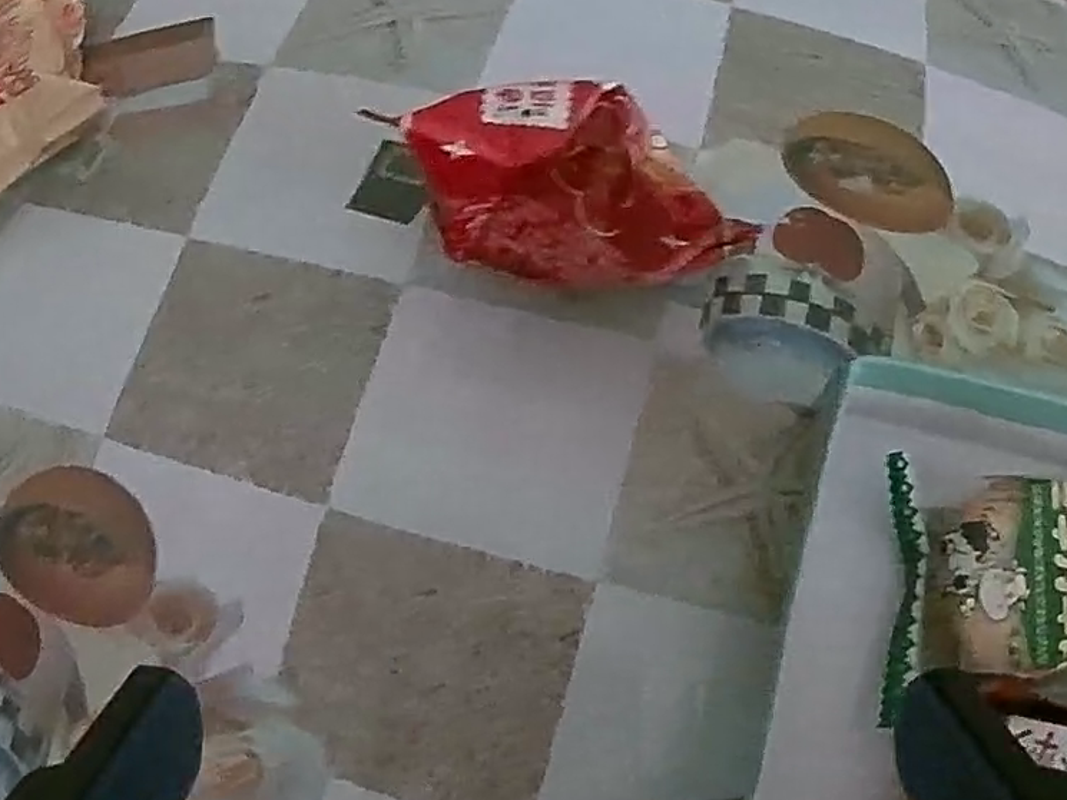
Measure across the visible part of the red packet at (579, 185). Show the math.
Actual size ≈ 4.4 cm
Endpoints: (573, 81), (585, 286)
Size in pixels = √((585 - 573)² + (286 - 81)²) = 205 px
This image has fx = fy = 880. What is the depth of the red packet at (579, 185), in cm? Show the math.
Distance from the camera = focal length × actual size / size in pixels = 880 × 4.4 / 205 = 18.9 cm
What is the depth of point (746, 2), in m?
0.257
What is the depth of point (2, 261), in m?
0.231
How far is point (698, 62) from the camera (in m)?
0.248
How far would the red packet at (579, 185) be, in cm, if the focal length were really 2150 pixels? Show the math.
Distance from the camera = focal length × actual size / size in pixels = 2150 × 4.4 / 205 = 46.1 cm
